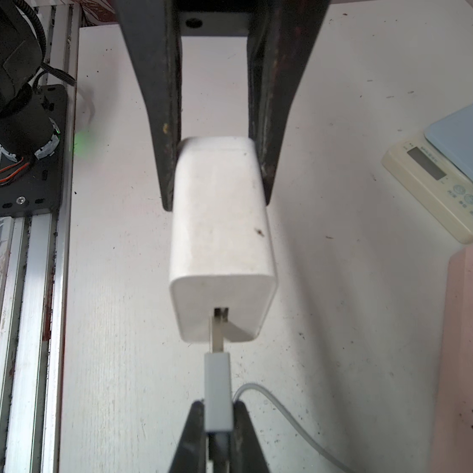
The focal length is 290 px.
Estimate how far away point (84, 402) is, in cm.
25.2
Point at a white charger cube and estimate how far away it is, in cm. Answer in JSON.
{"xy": [223, 264], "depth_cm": 7.7}
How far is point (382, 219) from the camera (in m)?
0.333
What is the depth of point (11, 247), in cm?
31.2
